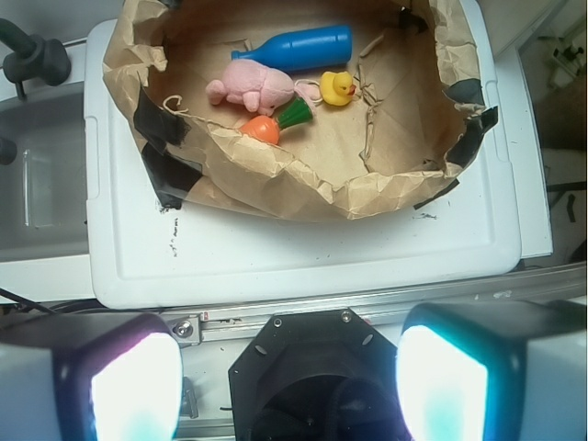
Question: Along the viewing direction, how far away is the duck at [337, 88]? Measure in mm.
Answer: About 269 millimeters

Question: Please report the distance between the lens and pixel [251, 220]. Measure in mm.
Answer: About 284 millimeters

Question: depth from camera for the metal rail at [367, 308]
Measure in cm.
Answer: About 28.1 centimeters

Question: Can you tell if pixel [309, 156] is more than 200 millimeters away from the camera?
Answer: Yes

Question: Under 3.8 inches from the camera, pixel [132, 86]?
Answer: No

